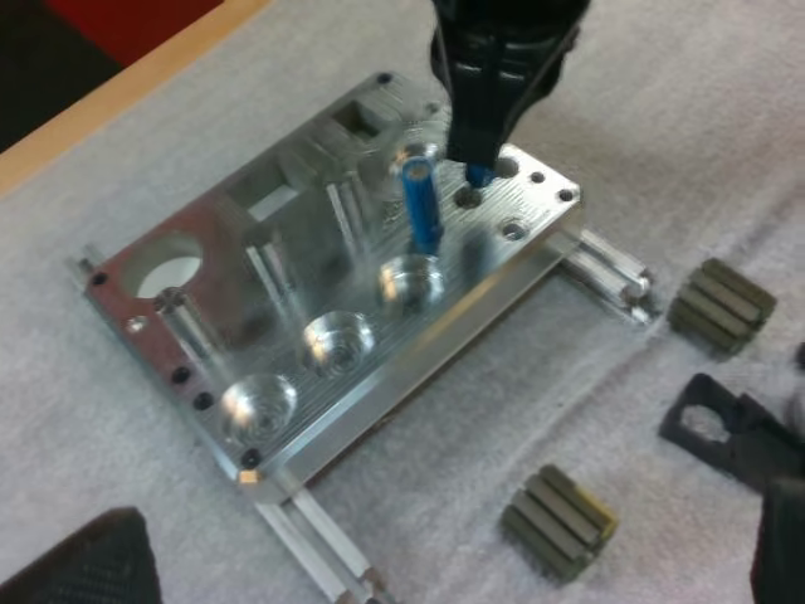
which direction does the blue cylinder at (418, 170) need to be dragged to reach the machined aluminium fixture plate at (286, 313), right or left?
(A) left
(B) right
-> A
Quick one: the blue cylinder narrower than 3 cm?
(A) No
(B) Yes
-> B
